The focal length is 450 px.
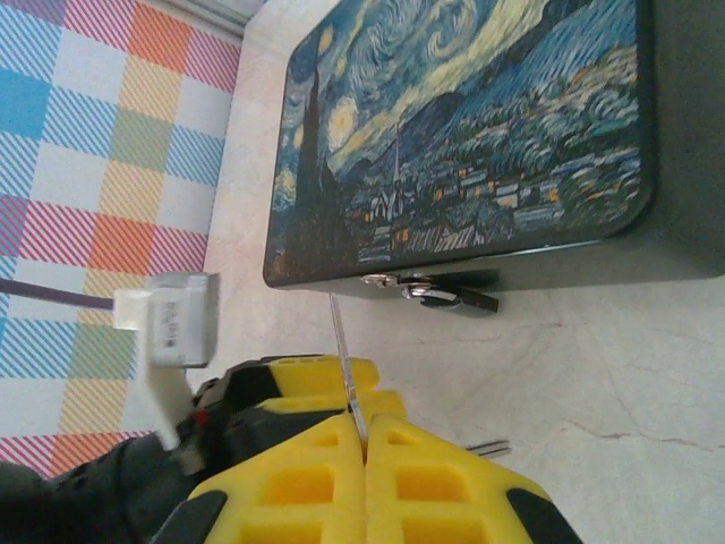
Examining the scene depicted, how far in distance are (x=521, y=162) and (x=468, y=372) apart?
147 mm

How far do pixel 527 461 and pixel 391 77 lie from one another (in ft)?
0.657

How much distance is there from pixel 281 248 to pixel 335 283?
5.9 cm

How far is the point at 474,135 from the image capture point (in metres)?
0.165

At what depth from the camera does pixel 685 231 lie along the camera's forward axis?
0.127 m

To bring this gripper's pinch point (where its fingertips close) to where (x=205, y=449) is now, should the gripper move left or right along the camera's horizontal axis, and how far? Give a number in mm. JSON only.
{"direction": "left", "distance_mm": 65}

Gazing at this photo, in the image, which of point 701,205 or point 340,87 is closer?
point 701,205

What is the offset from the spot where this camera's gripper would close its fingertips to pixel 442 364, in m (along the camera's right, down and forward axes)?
(0.051, 0.021, 0.182)

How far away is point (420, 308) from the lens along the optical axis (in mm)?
297

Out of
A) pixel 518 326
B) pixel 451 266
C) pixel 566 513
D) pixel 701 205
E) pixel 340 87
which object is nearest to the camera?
pixel 701 205

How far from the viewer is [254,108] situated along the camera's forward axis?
64.3cm

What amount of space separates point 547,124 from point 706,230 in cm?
5.8

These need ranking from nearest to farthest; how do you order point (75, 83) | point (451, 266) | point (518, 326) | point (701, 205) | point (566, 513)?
point (701, 205) → point (451, 266) → point (566, 513) → point (518, 326) → point (75, 83)

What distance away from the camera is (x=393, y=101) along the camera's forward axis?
0.692ft

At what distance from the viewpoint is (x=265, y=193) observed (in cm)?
55.8

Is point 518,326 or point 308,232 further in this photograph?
point 308,232

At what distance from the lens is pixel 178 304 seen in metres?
0.195

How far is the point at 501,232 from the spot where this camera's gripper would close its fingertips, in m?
0.087

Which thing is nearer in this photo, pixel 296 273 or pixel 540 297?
pixel 540 297

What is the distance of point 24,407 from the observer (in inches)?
25.79

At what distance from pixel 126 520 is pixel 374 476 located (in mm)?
176

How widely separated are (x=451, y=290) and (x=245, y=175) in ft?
1.571

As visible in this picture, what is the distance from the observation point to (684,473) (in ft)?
0.548

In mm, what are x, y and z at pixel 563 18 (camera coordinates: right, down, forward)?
(65, -81, 140)

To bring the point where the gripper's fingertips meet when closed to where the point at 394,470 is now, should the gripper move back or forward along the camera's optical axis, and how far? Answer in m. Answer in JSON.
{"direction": "back", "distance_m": 0.024}

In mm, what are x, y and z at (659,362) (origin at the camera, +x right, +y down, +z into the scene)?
(123, 36, 179)

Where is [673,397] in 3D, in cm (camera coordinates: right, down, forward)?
(12.4, 4.9, 17.3)
